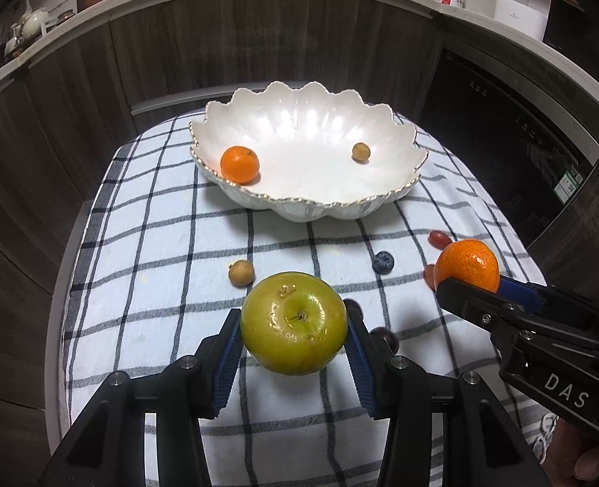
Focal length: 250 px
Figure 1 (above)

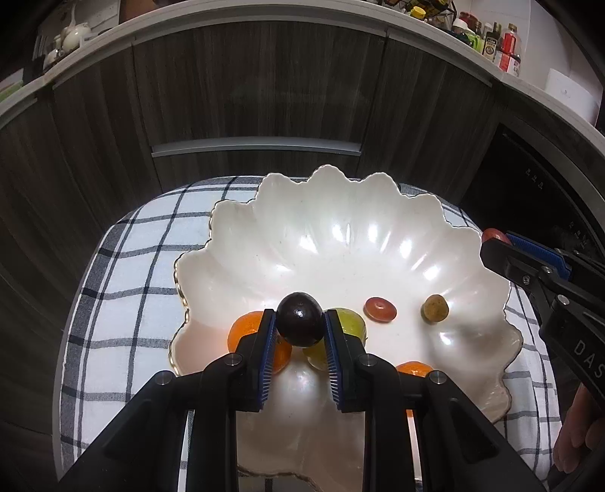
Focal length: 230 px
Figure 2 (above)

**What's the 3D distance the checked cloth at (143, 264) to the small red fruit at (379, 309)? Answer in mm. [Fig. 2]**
The distance is about 242 mm.

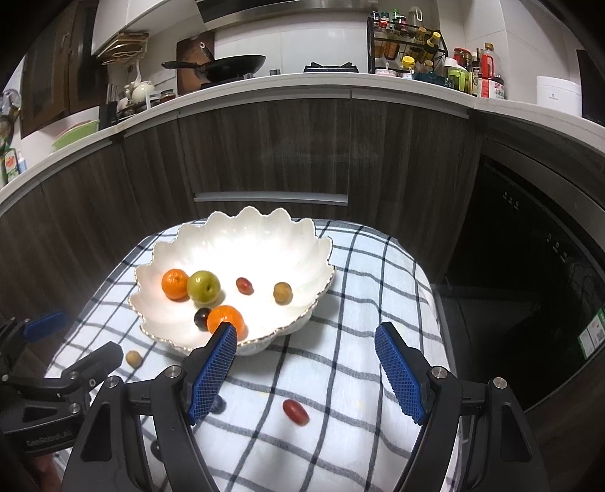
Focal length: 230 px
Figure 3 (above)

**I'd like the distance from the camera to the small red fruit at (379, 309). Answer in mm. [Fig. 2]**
188 mm.

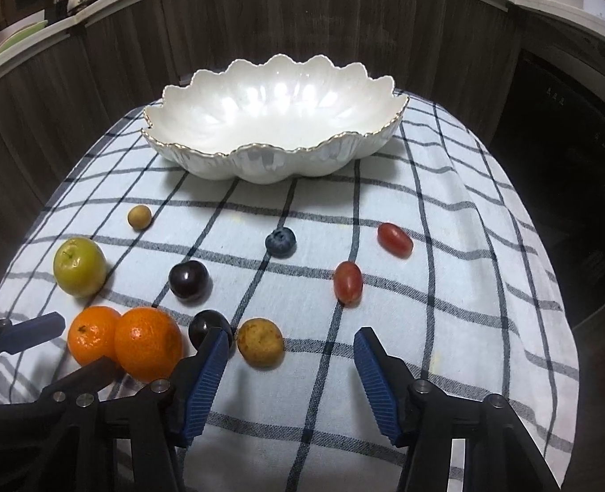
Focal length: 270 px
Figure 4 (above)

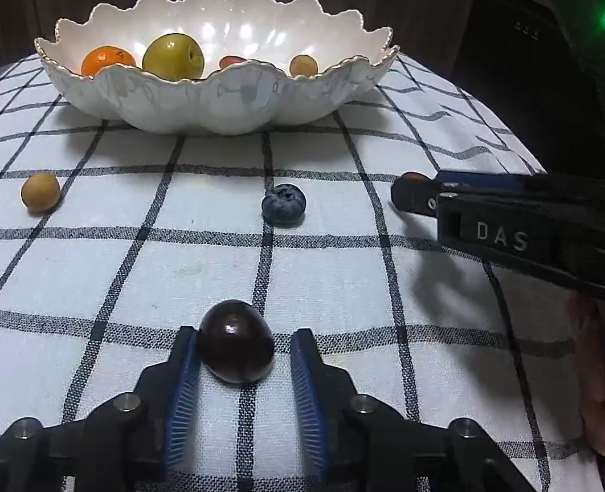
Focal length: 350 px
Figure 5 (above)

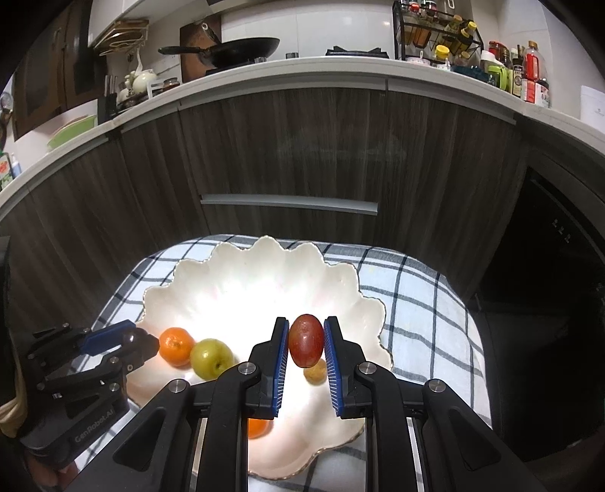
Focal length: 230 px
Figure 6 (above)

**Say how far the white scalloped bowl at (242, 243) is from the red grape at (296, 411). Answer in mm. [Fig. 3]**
Roughly 294 mm in a straight line.

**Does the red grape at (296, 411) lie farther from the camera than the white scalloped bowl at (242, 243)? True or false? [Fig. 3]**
False.

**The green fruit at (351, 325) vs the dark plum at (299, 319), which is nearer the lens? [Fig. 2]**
the dark plum

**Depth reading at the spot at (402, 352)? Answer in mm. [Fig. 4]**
It's roughly 150 mm from the lens.

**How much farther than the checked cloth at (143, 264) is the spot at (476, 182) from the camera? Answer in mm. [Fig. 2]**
348 mm, approximately.

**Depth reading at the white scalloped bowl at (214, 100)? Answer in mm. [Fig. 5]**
It's about 158 mm away.

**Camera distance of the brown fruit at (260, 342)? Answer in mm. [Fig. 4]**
Maybe 138 mm.

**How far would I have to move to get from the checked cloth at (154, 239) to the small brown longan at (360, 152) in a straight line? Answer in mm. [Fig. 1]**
276 mm or so.

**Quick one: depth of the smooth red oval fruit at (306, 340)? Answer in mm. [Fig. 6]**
That's 112 mm.

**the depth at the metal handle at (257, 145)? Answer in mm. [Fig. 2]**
Depth: 541 mm.

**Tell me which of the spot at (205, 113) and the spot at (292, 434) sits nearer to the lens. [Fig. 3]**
The spot at (292, 434) is nearer.

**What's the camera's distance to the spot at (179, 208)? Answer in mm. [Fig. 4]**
About 236 mm from the camera.

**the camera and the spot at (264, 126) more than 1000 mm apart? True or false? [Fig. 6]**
False.

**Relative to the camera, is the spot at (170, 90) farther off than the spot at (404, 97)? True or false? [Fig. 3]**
True.

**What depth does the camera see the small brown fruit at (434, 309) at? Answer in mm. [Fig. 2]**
Approximately 187 mm.

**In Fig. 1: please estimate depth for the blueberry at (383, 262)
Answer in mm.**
229 mm or so.

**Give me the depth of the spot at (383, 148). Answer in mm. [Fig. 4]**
Its depth is about 286 mm.

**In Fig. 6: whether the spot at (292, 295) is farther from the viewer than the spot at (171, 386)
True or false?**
True.

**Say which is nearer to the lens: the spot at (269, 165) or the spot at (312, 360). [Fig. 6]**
Looks like the spot at (312, 360).

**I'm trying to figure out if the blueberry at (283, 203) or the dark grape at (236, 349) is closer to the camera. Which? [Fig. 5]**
The dark grape is closer.

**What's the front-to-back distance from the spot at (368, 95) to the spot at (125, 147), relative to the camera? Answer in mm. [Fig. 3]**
The spot at (125, 147) sits 193 mm further back.

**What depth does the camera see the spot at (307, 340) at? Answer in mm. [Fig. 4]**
Estimated at 158 mm.

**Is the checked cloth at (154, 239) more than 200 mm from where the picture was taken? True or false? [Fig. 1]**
True.

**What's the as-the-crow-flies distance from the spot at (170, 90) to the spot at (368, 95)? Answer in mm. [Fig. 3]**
roughly 1209 mm

